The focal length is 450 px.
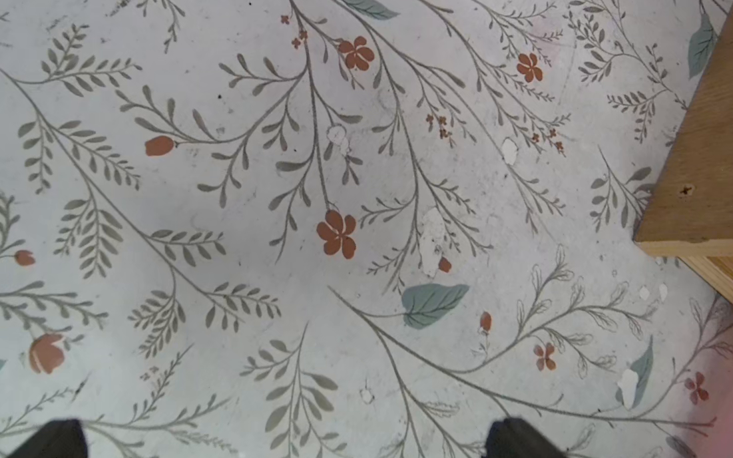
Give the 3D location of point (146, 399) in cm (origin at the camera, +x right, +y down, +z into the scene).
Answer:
(-7.9, 5.7, 15.5)

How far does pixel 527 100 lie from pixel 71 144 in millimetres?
200

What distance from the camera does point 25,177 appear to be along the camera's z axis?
143 mm

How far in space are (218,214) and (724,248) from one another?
20.6cm

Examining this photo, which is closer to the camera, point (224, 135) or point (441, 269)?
point (224, 135)

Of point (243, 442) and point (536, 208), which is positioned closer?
point (243, 442)

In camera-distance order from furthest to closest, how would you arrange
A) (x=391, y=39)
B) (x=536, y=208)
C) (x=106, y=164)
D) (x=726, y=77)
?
(x=726, y=77) → (x=536, y=208) → (x=391, y=39) → (x=106, y=164)

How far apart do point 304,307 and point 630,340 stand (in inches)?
6.17

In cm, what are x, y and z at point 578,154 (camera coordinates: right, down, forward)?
(9.9, -3.5, 23.1)

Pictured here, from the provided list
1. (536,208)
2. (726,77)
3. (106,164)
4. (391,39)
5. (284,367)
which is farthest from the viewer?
(726,77)

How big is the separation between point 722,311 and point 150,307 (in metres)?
0.27

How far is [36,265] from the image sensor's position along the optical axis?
143 mm

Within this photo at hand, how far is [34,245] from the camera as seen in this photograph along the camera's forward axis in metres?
0.14

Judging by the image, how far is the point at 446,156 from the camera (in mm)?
206

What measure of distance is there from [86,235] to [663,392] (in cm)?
26.1

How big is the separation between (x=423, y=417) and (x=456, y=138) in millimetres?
112

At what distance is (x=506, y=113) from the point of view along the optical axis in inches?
8.61

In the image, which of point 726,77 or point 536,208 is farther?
point 726,77

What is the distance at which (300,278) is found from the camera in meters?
0.18

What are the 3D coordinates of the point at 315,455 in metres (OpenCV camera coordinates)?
(-0.021, 0.080, 0.176)

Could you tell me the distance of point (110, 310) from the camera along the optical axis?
0.498 ft

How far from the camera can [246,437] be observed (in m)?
0.17

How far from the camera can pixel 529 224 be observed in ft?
0.72
